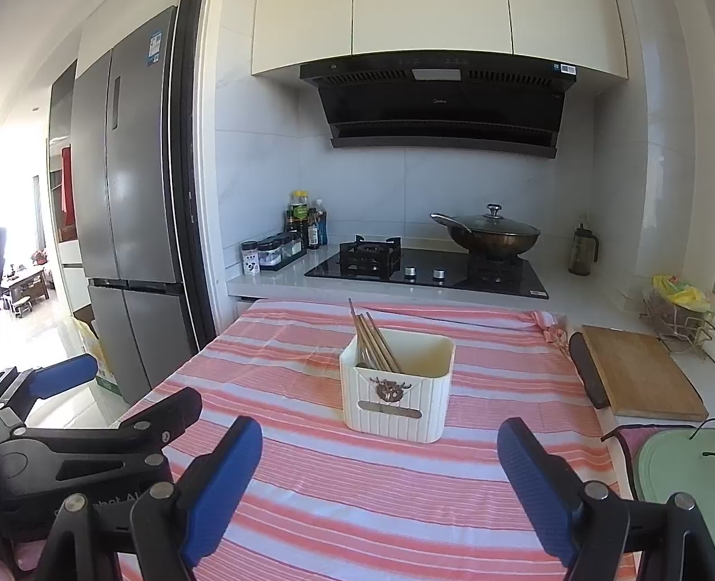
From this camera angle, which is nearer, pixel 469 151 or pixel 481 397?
pixel 481 397

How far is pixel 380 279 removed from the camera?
3.432 ft

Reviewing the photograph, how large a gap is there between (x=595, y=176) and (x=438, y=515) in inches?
52.05

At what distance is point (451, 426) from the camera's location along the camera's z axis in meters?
0.508

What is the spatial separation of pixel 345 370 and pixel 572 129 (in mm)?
1310

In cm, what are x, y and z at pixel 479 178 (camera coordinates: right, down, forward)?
(48.4, -46.4, 127.3)

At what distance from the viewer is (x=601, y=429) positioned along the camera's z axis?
0.437 m

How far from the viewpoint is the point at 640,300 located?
0.754m

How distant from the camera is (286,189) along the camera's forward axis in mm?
1405

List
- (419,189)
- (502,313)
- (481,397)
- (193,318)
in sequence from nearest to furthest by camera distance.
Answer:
(481,397) < (502,313) < (193,318) < (419,189)

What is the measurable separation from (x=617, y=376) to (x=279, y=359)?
0.688 m

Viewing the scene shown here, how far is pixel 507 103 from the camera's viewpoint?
0.987 meters

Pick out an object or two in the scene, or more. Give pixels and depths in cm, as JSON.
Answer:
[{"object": "wooden cutting board", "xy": [643, 373], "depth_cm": 46.3}]

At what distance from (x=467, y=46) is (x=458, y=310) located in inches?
31.47

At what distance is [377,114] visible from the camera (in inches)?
46.15

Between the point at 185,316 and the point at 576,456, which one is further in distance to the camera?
the point at 185,316

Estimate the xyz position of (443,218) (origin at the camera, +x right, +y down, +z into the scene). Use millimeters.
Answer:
(223, -191, 863)

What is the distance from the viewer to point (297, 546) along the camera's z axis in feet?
1.035
